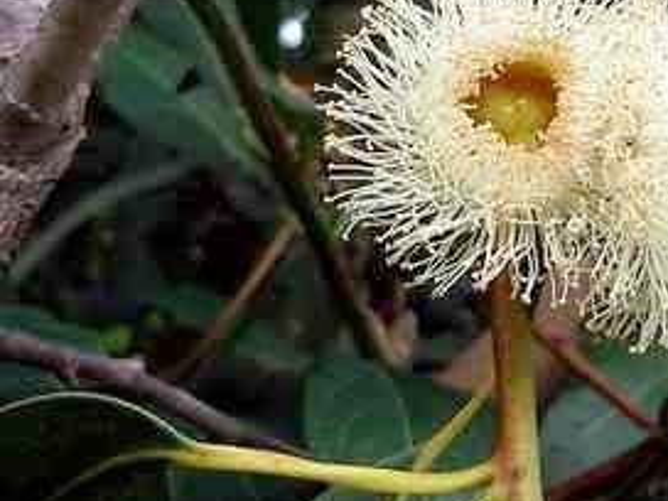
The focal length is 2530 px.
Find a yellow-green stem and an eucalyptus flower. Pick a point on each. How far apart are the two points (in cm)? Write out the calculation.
Yellow-green stem: at (320, 467), depth ≈ 30.1 cm
Eucalyptus flower: at (575, 138), depth ≈ 33.5 cm
Offset in the image plane ≈ 5.0 cm
Depth offset = 33.5 - 30.1 = 3.4 cm
Straight-line distance = √(offset in the image plane² + depth offset²) = √(5.0² + 3.4²) = 6.0 cm
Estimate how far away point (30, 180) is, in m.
0.321
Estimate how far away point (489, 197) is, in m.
0.338
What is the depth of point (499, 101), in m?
0.354
